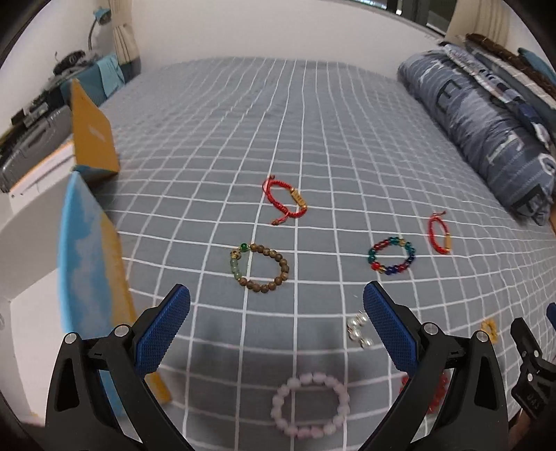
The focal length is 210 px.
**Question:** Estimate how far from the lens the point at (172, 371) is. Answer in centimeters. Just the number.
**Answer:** 15.4

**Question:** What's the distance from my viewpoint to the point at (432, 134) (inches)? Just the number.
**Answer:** 21.8

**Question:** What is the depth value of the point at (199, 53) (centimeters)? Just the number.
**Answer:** 77.4

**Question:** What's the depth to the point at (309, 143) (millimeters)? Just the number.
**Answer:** 413

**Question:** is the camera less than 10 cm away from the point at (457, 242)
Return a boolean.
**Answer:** false

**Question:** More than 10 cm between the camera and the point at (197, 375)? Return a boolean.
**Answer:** true

